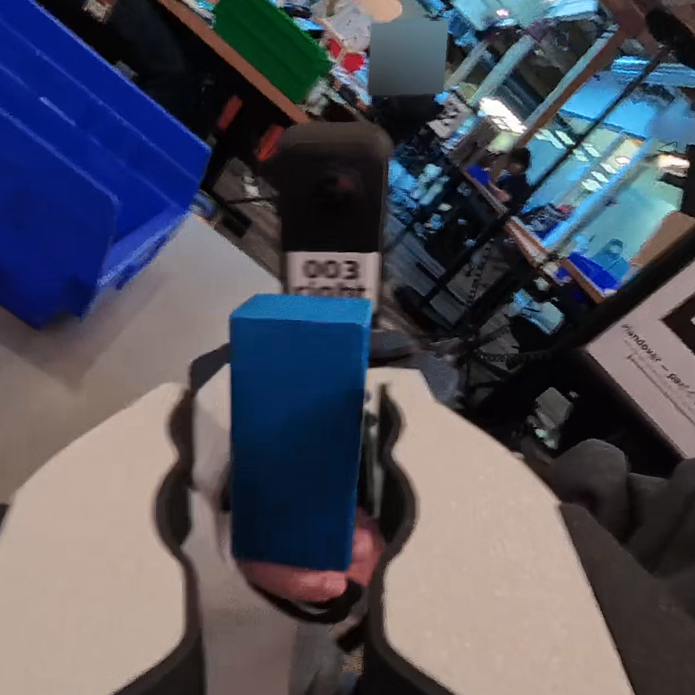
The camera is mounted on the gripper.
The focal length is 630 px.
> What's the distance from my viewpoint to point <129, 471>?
Point <129, 471> sits about 0.09 m away.
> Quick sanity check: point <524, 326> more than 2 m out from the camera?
Yep.
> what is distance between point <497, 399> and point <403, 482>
About 3.23 m apart.
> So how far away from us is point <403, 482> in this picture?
Estimated at 0.10 m.
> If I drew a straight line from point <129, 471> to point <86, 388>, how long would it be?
It's about 0.29 m.
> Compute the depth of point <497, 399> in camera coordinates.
It's about 3.23 m away.
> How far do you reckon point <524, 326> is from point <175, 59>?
Around 2.25 m, point to point.
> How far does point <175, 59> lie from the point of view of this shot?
Somewhere near 2.08 m.
